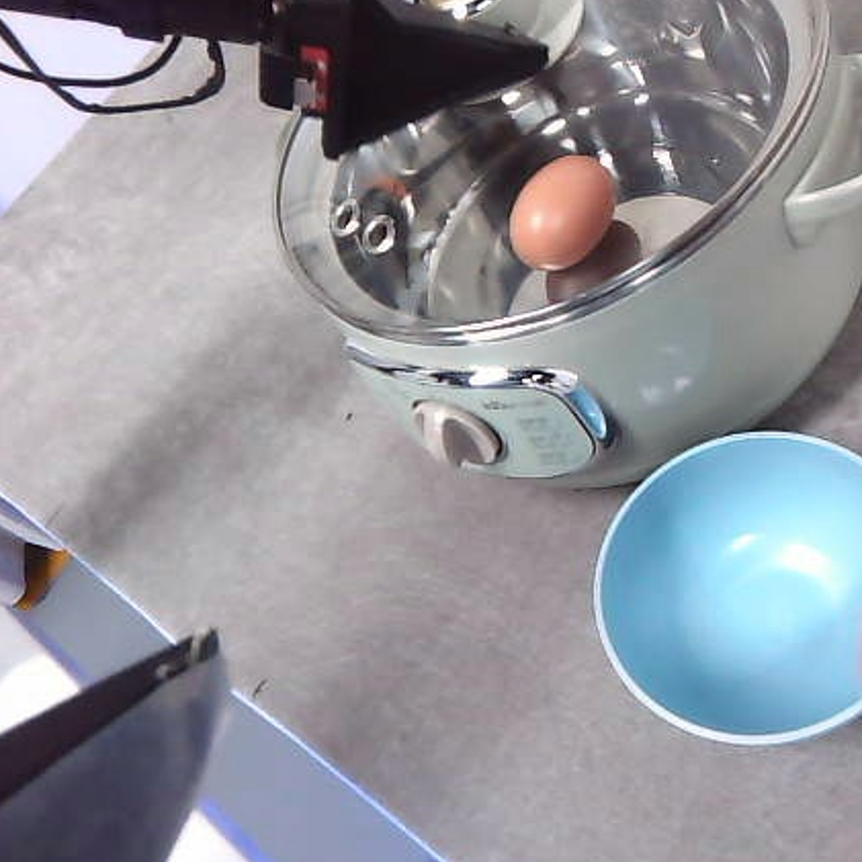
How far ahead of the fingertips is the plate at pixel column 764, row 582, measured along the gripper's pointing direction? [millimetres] I'd say 224 mm.
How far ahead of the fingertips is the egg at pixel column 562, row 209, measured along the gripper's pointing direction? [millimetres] I'd say 316 mm.
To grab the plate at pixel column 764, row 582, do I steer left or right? Right!
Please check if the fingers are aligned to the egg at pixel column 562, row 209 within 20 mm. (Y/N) N
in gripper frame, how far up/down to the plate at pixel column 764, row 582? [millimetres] Move the gripper 107 mm down.
